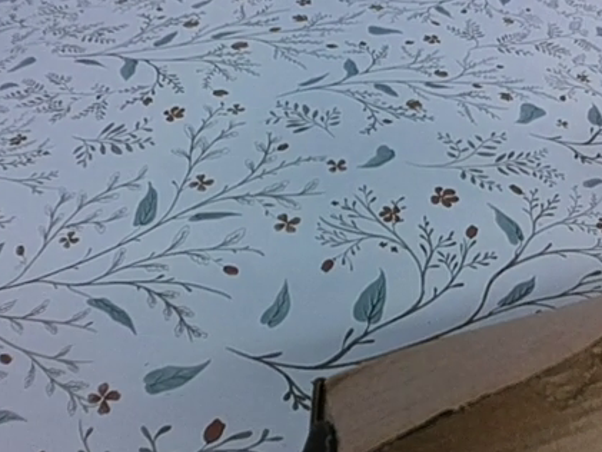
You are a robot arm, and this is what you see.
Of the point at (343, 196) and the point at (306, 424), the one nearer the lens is the point at (306, 424).
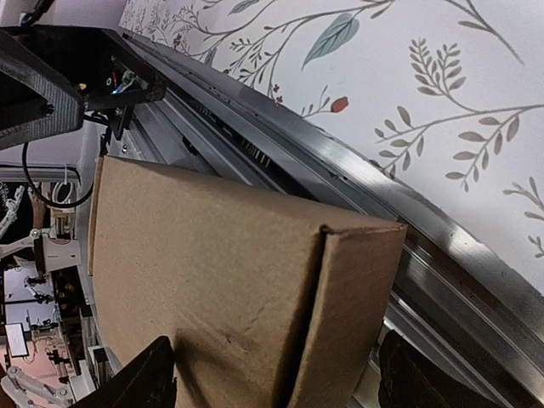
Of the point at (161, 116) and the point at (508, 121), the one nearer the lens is the point at (508, 121).
